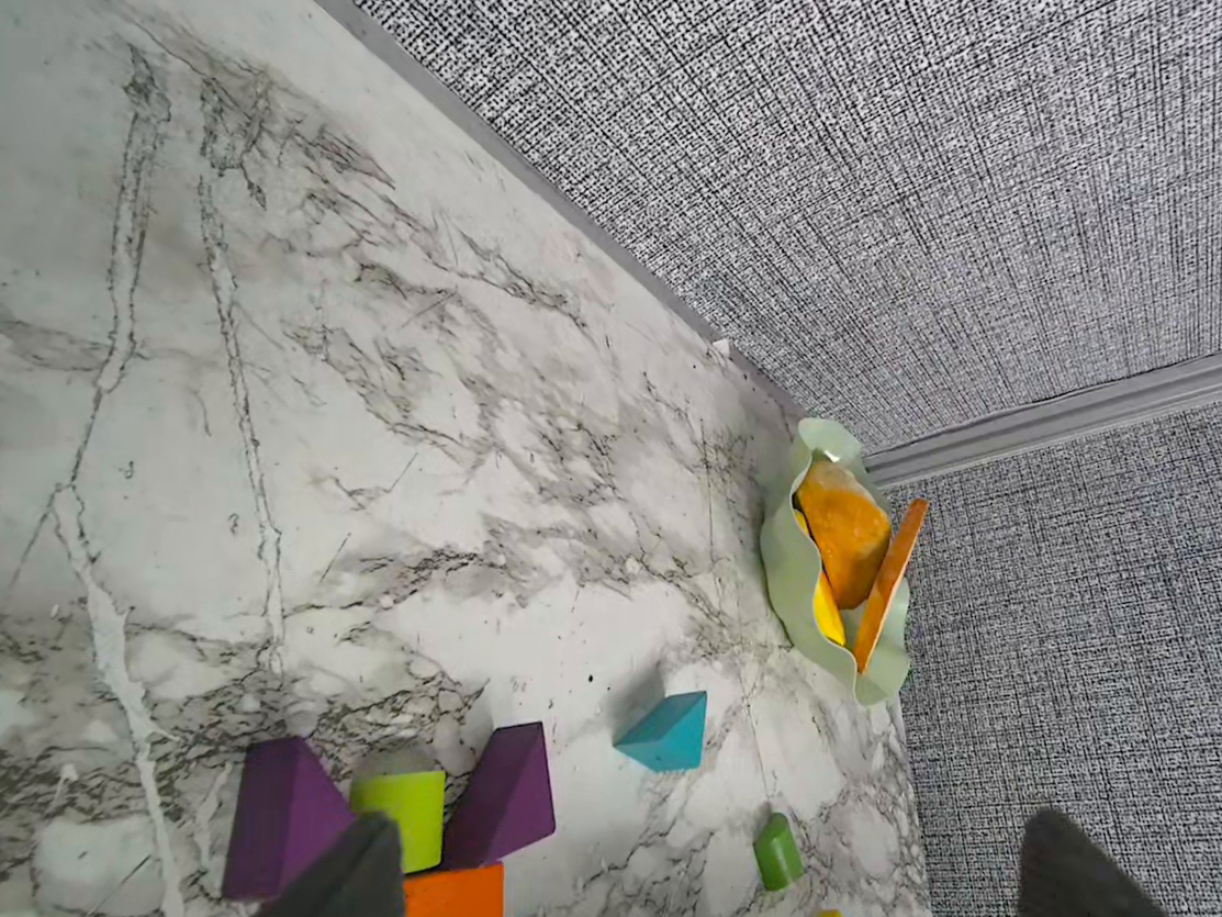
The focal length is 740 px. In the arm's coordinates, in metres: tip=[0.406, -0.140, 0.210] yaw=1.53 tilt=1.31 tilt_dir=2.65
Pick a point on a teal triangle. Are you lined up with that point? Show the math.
Teal triangle: at (663, 741)
Where the gripper would land if it went straight down: (15, 897)
Error right in the image ≈ 0.240 m
Error up in the image ≈ 0.073 m
Image right, in the arm's axes = (cos(yaw), sin(yaw)) = (cos(1.53), sin(1.53)) = (0.041, 0.999)
Image up, in the arm's axes = (-sin(yaw), cos(yaw)) = (-0.999, 0.041)
Move = error right × image right + error up × image up = 0.240 × (0.041, 0.999) + 0.073 × (-0.999, 0.041) = (-0.063, 0.243) m
Goal = tip + move = (0.406, -0.140) + (-0.063, 0.243) = (0.343, 0.103) m
Distance to move = √((-0.063)² + 0.243²) = 0.251 m
Lined up (within 0.02 m)? 0.251 ≥ 0.02, so no
